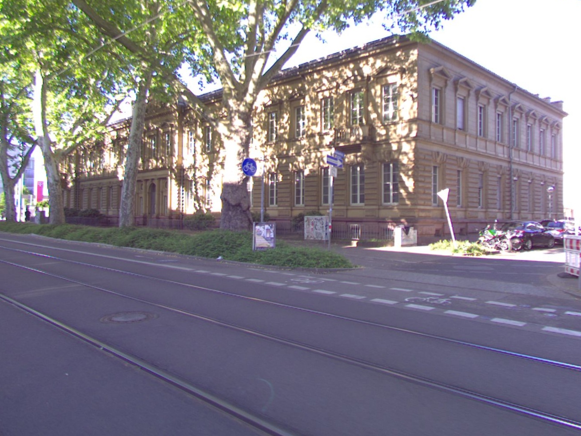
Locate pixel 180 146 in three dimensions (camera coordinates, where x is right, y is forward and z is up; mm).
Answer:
(-9362, 37853, 5894)

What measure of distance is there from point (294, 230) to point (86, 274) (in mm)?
18740

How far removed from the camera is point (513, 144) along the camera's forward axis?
99.7 ft

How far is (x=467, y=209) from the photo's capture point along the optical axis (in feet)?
85.0

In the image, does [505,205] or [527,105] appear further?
[527,105]

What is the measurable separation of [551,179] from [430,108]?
61.4 feet

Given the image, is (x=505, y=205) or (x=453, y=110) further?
(x=505, y=205)

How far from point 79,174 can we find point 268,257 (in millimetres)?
47093

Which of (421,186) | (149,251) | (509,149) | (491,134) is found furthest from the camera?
(509,149)

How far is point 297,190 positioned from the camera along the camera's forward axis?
1167 inches

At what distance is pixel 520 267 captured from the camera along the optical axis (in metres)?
13.8

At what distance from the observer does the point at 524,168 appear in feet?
104

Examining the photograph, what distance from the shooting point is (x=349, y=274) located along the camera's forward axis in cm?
1268

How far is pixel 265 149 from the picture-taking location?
3077 centimetres

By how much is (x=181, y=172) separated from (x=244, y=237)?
23662 millimetres

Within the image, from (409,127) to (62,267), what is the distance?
17.0 metres

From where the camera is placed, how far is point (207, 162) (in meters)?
35.6

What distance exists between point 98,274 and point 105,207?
40467 mm

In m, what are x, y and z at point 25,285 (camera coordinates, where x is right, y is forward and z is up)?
(-5.38, 9.24, -1.32)

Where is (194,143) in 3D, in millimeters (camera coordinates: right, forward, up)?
(-7967, 36857, 6064)

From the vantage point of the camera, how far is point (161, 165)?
39.0 meters

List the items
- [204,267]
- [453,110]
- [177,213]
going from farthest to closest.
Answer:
[177,213]
[453,110]
[204,267]

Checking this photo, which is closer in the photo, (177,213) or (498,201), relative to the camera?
(498,201)
